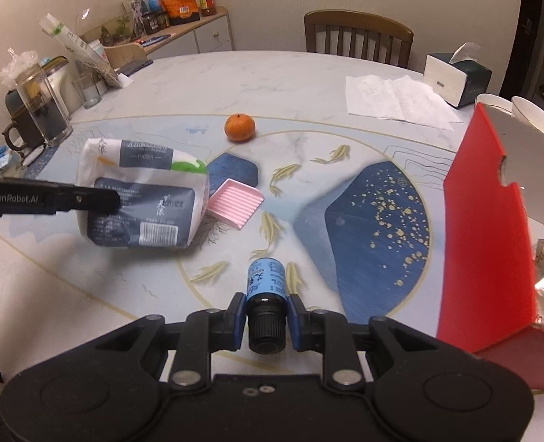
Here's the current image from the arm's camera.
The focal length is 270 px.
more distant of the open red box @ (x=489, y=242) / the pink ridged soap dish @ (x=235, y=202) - The pink ridged soap dish.
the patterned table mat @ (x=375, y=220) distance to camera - 9.4 inches.
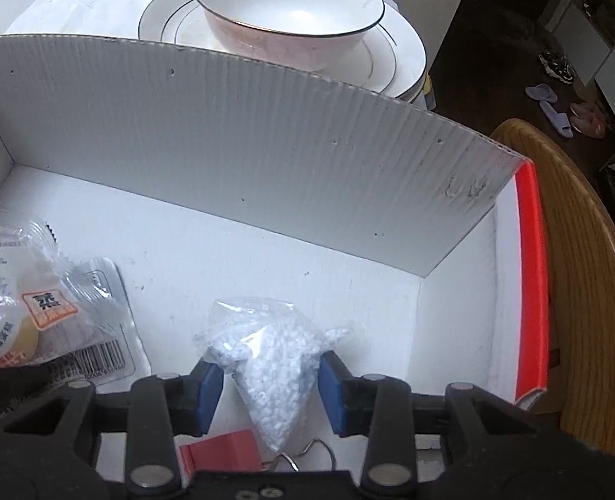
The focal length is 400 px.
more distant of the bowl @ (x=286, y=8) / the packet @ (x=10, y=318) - The bowl.
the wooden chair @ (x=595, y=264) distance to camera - 9.9 inches.
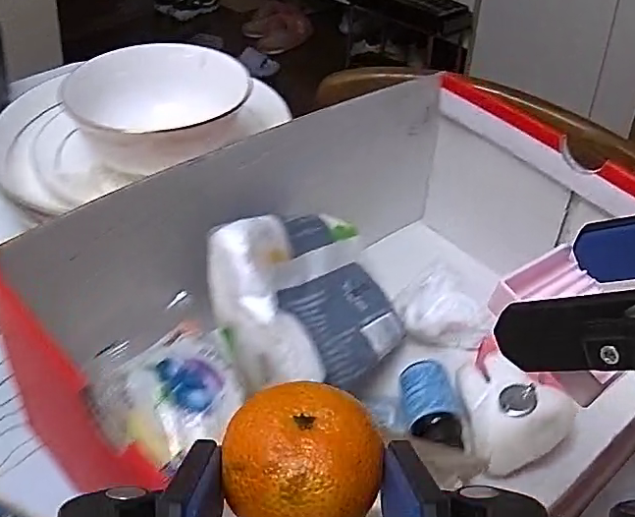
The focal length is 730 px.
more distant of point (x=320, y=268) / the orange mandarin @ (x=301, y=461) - Point (x=320, y=268).
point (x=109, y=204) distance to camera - 12.0 inches.
